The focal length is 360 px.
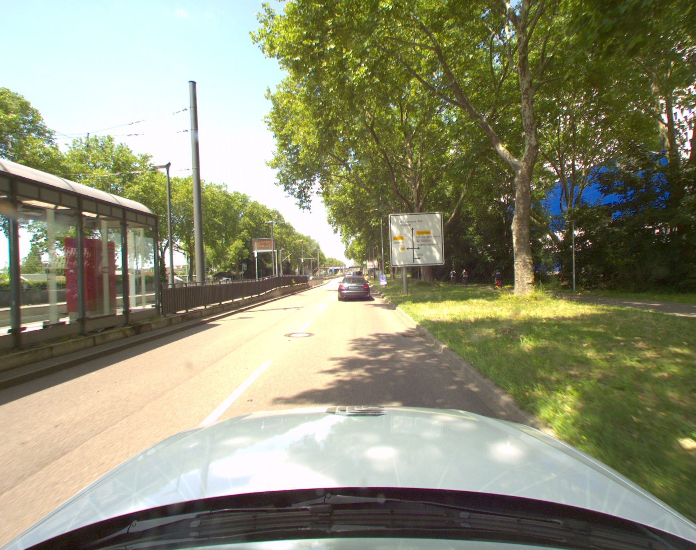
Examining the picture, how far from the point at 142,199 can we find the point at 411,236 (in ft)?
107

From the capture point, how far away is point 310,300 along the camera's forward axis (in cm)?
2089

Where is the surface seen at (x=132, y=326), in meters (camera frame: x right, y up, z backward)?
(-5.23, -1.23, -8.71)

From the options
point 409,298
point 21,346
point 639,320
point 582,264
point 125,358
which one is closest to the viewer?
point 21,346

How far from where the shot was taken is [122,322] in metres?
8.46

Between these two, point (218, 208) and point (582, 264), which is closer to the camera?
point (582, 264)

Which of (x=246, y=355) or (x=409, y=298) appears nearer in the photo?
(x=246, y=355)

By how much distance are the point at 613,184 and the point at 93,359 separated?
26250 millimetres

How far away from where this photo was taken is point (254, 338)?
873cm

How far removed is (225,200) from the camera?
6246 centimetres

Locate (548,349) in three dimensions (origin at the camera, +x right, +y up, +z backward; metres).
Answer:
(3.12, -1.15, -5.54)

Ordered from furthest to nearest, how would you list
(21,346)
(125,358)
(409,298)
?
(409,298) → (125,358) → (21,346)

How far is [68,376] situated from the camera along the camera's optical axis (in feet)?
18.4

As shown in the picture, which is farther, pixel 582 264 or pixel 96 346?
pixel 582 264

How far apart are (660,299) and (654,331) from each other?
1240 centimetres

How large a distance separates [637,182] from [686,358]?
19.2m

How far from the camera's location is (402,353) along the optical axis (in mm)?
6872

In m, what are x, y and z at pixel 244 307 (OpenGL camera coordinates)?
(-4.69, -1.45, -16.19)

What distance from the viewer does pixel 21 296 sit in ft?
19.5

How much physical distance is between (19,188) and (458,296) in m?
15.9

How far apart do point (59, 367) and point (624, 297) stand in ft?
72.9

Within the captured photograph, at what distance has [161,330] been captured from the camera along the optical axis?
954 cm

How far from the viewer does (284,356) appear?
22.5 feet
